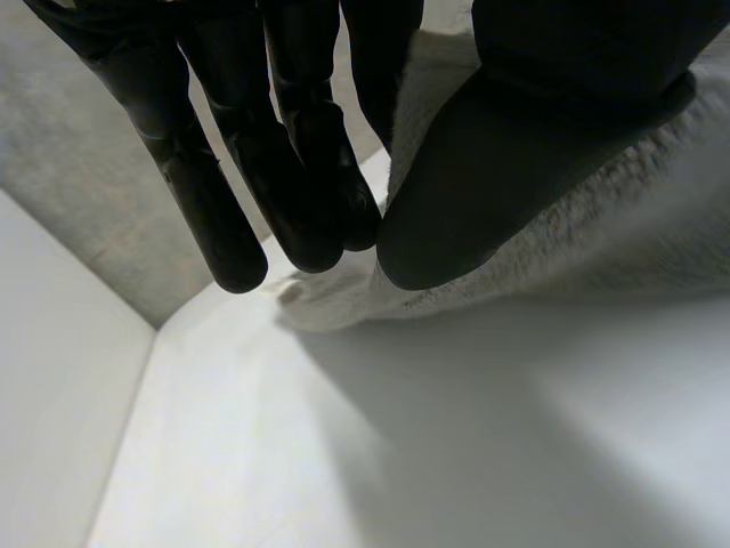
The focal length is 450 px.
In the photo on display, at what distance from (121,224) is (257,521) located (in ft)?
1.777

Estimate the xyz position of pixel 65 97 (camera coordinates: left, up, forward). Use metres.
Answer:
(0.398, 0.239, 0.587)

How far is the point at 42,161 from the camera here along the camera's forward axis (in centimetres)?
60.2

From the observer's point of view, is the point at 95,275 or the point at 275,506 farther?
the point at 95,275

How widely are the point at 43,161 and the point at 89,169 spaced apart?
0.055 meters

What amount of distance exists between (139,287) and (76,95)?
10.90 inches

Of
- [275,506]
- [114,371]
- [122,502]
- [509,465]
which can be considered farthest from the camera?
[114,371]

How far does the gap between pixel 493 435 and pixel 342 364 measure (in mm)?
134

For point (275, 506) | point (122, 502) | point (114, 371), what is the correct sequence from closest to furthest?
point (275, 506) < point (122, 502) < point (114, 371)

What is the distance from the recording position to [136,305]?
69.0 cm

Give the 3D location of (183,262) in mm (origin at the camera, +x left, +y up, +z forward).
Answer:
(284, 25, 692)

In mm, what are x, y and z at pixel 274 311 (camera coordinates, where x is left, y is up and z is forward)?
(93, -34, 456)

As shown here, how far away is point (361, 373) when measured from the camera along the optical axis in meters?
0.295

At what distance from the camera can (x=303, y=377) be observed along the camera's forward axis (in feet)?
1.090

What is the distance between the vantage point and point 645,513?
0.150 metres

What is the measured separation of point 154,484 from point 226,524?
112mm

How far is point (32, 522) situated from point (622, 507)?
37.8cm

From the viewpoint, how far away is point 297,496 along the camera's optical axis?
0.252 m

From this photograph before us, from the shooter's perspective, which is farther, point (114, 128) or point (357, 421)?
point (114, 128)

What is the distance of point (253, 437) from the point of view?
1.033ft

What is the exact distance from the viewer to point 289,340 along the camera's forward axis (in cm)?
38.8

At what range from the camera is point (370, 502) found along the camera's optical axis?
215 millimetres

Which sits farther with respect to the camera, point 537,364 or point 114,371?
point 114,371
